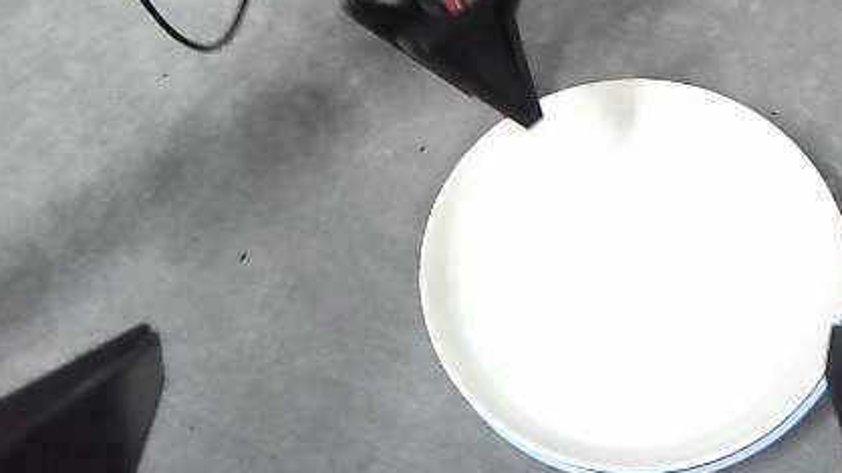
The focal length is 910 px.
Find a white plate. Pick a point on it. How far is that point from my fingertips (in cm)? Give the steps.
Where the fingertips would meet: pixel (500, 351), depth ≈ 12.3 cm
White plate: pixel (635, 258), depth ≈ 46.0 cm
Forward = object depth - fingertip depth = 46.0 - 12.3 = 33.7 cm
Right of the fingertips ≈ 7.1 cm
Down from the fingertips ≈ 3.4 cm
Straight-line distance = √(forward² + right² + down²) = √(33.7² + 7.1² + 3.4²) = 34.6 cm
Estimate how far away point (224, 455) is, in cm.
46.0
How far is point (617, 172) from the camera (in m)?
0.487
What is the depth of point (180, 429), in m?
0.474
